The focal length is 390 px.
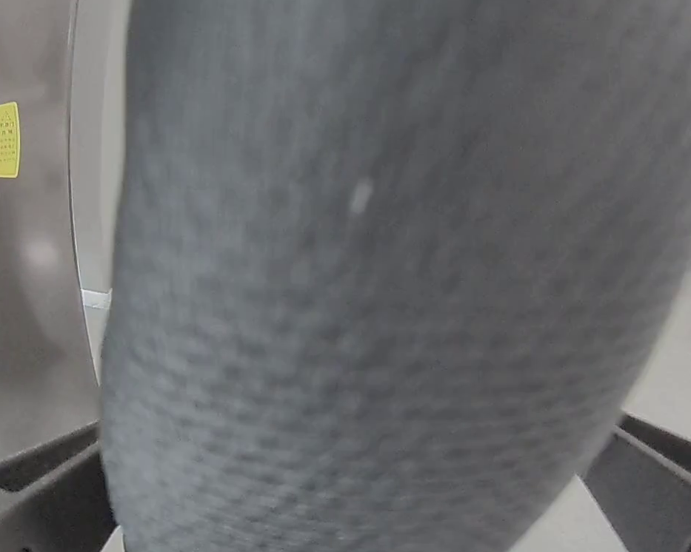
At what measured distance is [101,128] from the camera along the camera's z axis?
627 millimetres

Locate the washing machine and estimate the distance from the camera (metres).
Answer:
(12,127), 0.210 metres

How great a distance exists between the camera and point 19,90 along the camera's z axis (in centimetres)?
20.2

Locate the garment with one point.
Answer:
(412,154)

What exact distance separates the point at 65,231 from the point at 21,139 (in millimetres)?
89

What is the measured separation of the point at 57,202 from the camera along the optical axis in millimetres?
267

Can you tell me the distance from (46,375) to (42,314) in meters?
0.070

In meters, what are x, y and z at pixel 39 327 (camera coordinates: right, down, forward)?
(-0.274, 0.057, 0.296)

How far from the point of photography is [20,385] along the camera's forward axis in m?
0.297

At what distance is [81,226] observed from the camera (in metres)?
0.720

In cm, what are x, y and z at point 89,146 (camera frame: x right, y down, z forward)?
(-50.4, -23.5, 64.0)

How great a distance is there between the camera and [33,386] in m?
0.310

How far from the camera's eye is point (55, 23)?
0.644 ft

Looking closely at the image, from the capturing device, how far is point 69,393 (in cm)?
35.0

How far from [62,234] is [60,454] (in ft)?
0.963
